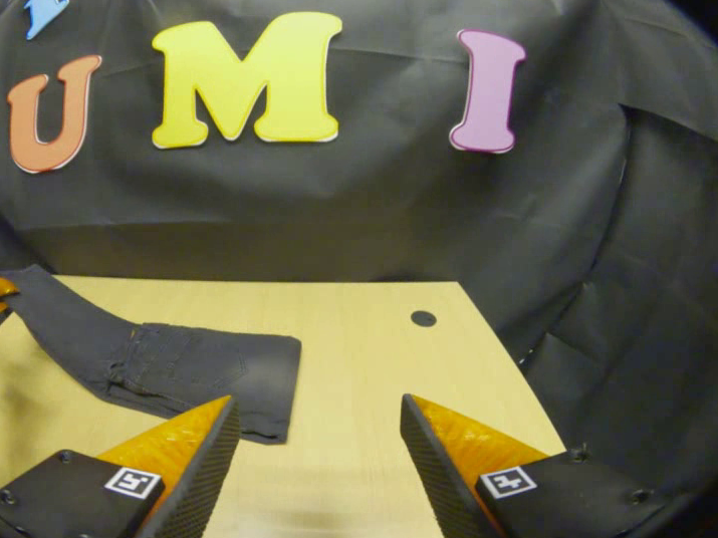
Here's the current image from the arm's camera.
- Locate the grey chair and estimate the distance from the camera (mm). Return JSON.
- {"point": null, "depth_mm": null}
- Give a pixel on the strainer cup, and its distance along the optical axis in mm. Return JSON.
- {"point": null, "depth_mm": null}
